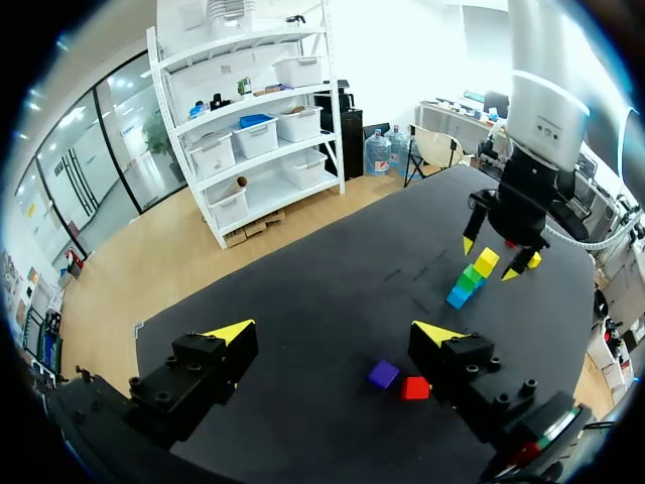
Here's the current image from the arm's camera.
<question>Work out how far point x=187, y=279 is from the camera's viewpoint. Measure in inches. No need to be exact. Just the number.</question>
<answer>52</answer>
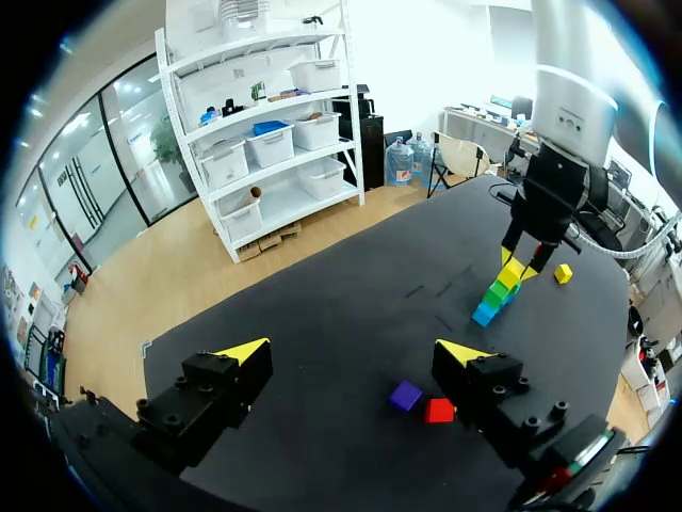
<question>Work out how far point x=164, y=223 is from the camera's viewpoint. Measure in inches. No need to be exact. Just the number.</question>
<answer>83</answer>
